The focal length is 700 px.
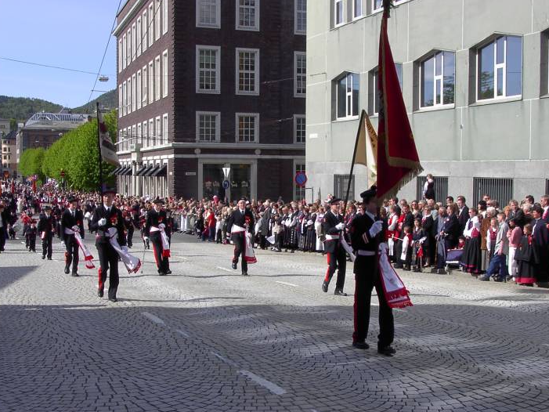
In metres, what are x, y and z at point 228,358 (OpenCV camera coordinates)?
(-0.57, 1.86, 8.60)

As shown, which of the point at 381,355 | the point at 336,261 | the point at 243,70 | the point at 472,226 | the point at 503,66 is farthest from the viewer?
the point at 243,70

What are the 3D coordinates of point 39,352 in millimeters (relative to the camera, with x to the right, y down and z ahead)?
(-3027, 1892, 9067)

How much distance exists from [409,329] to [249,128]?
46313 millimetres

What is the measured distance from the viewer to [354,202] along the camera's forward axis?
54.4ft

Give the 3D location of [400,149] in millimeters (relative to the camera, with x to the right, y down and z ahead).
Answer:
(1804, -812, 10036)

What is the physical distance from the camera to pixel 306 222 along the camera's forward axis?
88.0 ft

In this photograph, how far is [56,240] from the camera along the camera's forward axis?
3890cm

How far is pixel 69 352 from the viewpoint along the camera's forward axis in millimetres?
9081

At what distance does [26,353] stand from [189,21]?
154 ft

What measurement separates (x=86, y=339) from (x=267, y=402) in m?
4.02

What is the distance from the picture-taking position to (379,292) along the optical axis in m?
9.01

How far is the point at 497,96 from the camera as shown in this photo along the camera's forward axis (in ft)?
75.6

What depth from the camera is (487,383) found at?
744 centimetres

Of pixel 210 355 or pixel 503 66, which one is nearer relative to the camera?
pixel 210 355

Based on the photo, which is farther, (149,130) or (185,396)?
(149,130)

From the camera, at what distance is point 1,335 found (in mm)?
10329

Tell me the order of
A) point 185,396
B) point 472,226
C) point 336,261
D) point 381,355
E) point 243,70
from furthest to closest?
point 243,70
point 472,226
point 336,261
point 381,355
point 185,396

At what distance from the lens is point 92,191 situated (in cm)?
7782

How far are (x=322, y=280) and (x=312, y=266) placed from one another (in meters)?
3.92

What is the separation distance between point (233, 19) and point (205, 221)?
2355cm

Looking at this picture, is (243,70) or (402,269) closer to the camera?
(402,269)

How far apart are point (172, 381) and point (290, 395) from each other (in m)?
1.40
